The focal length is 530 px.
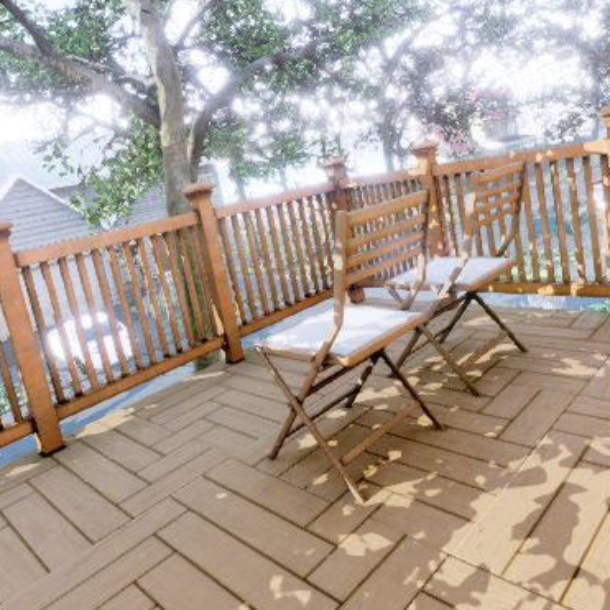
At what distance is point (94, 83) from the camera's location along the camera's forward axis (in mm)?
8092

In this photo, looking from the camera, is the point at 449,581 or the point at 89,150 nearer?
the point at 449,581

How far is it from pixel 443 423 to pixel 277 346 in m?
0.77

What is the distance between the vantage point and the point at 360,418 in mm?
2320

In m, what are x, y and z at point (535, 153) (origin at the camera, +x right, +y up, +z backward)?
(1.25, 0.83, -2.76)

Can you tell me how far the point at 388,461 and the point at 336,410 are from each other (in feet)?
1.62

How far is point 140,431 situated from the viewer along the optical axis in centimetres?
262

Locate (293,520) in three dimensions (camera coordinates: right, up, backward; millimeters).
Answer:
(-36, -674, -1773)

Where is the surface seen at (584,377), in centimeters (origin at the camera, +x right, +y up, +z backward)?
(119, -29, -228)

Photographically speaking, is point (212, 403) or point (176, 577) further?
point (212, 403)

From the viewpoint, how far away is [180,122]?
8.21 m

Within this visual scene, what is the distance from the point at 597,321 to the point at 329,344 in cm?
187

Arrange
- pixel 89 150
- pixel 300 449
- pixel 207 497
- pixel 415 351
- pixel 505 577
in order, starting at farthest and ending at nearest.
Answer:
pixel 89 150 > pixel 415 351 > pixel 300 449 > pixel 207 497 > pixel 505 577

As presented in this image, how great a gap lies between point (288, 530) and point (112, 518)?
2.23 feet

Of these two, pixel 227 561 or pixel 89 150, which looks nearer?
pixel 227 561

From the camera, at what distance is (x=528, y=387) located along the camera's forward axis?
2292mm

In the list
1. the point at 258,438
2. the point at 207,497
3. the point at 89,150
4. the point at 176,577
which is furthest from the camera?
the point at 89,150

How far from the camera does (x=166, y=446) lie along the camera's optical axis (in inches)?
95.4

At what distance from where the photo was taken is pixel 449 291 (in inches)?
89.4

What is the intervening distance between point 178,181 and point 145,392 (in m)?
7.88

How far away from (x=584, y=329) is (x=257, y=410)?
173 centimetres

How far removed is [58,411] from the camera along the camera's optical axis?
258 centimetres

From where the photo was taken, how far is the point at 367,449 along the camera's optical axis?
208 centimetres
